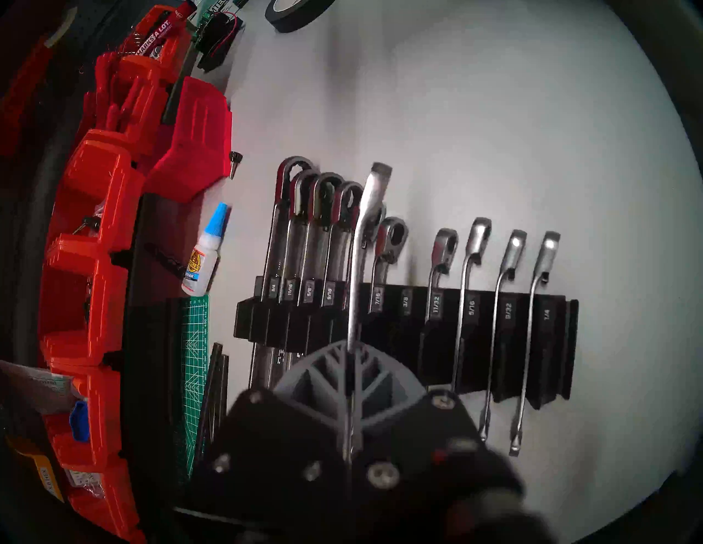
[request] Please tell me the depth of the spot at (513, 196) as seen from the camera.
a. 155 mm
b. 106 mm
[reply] a.
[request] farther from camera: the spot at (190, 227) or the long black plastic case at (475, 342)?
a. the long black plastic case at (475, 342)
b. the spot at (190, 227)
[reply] b.
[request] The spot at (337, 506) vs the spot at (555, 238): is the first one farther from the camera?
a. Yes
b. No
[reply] b.
